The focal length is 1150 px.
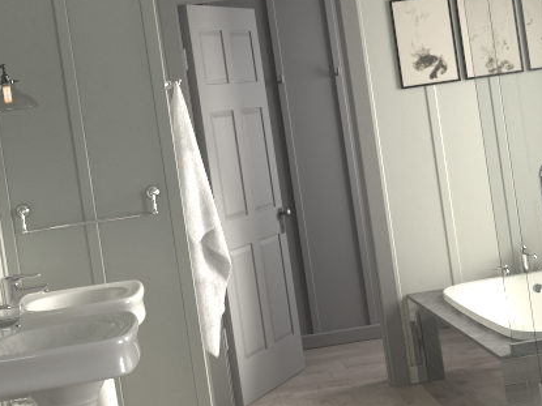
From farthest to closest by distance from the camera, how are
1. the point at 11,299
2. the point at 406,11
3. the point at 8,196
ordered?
the point at 406,11, the point at 8,196, the point at 11,299

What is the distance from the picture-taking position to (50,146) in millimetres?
4801

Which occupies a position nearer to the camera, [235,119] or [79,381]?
[79,381]

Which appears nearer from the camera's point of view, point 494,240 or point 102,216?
point 102,216

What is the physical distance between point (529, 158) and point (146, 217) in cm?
175

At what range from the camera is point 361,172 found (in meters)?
5.98

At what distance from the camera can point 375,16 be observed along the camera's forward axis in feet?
19.4

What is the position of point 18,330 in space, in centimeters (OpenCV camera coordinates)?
(-81, 41, 370)

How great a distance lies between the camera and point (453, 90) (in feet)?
19.6

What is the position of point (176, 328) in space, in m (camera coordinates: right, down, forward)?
(-0.40, 0.53, 4.89)

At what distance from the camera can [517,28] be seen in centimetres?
368

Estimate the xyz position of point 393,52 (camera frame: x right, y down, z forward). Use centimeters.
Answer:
(63, -77, 594)

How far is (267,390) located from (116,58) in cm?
227

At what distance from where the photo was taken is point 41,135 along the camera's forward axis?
4794 mm

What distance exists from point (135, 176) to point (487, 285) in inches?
79.0

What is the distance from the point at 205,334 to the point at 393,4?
2042 millimetres

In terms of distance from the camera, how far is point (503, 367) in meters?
4.34

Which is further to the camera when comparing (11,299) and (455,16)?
(455,16)

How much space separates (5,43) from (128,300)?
135 centimetres

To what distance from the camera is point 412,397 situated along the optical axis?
5.77 metres

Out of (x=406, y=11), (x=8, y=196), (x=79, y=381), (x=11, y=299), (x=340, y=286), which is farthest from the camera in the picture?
(x=340, y=286)

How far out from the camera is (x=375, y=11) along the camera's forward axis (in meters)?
5.92

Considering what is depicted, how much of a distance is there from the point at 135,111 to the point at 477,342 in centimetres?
169
